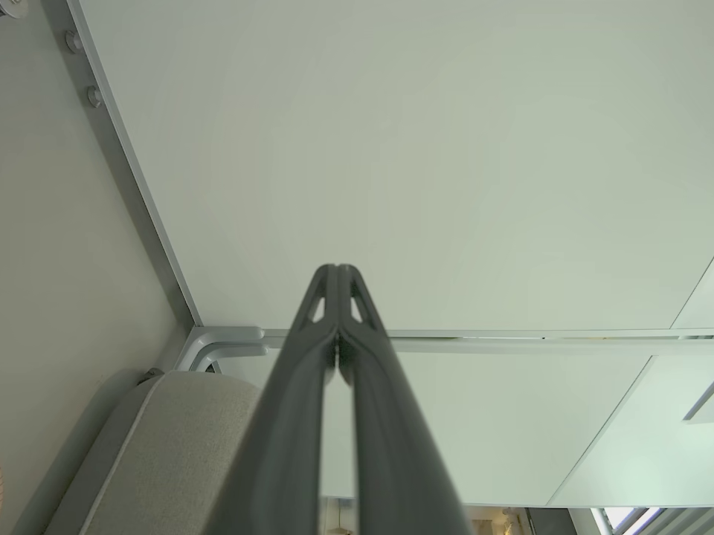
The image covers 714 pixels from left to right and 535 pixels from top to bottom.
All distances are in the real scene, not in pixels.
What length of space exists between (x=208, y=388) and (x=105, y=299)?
0.27 metres

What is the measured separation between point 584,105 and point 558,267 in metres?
0.32

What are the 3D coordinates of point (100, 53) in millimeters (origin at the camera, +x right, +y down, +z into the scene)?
(-410, -346, 529)

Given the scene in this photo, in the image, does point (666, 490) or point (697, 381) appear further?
point (666, 490)

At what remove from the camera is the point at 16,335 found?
1.583ft

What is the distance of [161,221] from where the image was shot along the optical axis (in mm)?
725

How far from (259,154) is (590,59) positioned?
1.732ft

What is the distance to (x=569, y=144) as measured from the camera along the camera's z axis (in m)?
0.60

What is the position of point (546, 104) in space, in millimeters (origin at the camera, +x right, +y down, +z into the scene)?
(289, -250, 568)

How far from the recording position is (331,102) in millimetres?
579

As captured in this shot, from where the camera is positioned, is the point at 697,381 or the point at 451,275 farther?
the point at 697,381

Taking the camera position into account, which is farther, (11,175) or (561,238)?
(561,238)

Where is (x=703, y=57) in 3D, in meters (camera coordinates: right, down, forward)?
(0.493, -0.298, 0.518)

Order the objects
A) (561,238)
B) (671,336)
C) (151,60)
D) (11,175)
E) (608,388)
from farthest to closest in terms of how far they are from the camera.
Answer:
1. (608,388)
2. (671,336)
3. (561,238)
4. (151,60)
5. (11,175)

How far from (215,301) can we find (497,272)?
25.44 inches

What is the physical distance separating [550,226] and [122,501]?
0.84m

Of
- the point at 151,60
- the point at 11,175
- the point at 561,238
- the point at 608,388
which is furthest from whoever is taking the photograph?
the point at 608,388

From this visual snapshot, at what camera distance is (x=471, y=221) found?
707 millimetres

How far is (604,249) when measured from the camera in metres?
0.73

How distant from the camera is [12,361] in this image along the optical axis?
0.47 meters

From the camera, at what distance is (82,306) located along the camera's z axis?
24.07 inches

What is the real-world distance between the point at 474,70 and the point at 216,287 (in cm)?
67.9

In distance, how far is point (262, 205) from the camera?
2.302 feet
